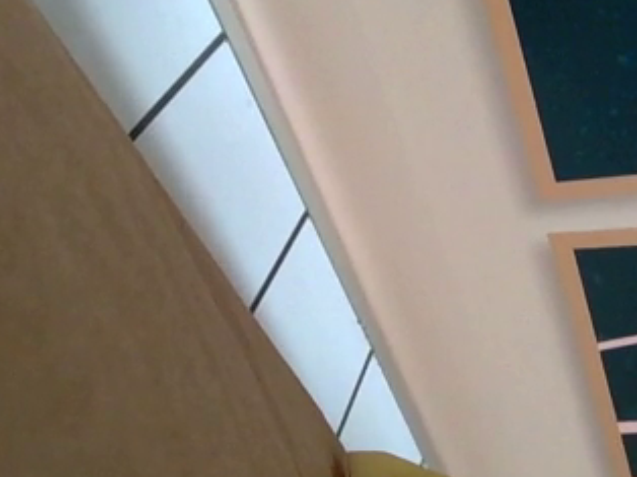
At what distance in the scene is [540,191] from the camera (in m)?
0.40

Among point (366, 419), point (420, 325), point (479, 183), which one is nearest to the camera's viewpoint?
point (479, 183)

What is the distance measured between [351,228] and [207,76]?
13.6 cm

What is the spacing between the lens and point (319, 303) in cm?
40.6

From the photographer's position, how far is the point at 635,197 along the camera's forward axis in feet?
1.25

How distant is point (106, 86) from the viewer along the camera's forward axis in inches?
11.16

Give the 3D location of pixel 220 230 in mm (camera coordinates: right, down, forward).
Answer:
(-41, -4, 337)

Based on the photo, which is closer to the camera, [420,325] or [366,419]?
[366,419]

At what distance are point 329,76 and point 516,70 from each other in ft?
0.29

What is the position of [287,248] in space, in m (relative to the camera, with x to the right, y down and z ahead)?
(-0.015, 0.005, 0.384)

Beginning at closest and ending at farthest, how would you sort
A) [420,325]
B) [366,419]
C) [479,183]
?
[479,183] → [366,419] → [420,325]

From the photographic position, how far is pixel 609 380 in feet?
1.54

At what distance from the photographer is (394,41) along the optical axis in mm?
367

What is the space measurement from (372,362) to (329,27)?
0.19 m

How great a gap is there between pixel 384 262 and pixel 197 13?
18.6cm

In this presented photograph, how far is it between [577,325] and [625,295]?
0.04 meters

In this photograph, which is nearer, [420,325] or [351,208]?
[351,208]

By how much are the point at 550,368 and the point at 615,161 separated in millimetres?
153

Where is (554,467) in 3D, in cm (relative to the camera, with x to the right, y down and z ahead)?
(15.6, 15.1, 53.6)

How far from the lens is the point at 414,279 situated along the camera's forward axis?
1.511 feet

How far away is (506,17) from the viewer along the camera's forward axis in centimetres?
34.3

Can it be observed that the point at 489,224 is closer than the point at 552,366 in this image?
Yes

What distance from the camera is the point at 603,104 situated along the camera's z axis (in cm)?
35.6
